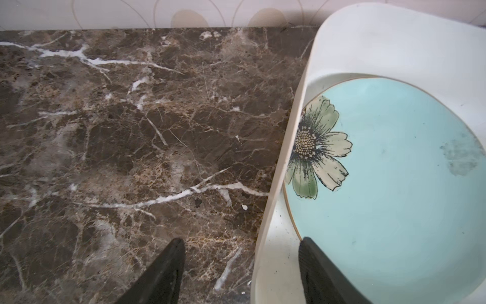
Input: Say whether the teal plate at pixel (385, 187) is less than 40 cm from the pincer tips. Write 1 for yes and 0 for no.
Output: 1
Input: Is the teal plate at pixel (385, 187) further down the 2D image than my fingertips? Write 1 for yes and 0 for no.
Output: 0
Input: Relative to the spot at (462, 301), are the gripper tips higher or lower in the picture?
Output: higher
